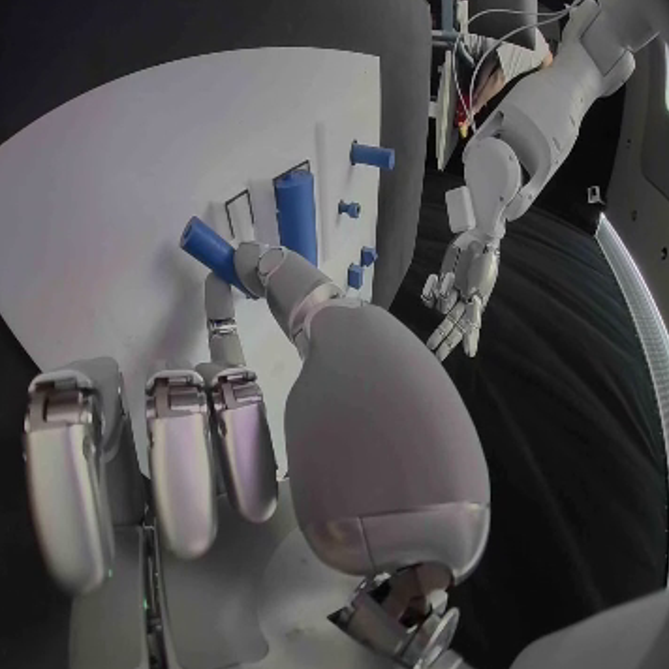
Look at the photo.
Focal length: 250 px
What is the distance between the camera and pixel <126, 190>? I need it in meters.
~0.080 m
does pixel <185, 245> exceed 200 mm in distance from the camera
no
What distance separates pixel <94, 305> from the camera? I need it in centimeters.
~8.0 cm
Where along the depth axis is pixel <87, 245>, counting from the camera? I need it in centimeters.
~7.0 cm
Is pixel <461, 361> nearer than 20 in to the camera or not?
no
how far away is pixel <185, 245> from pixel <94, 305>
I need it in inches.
~2.0 in
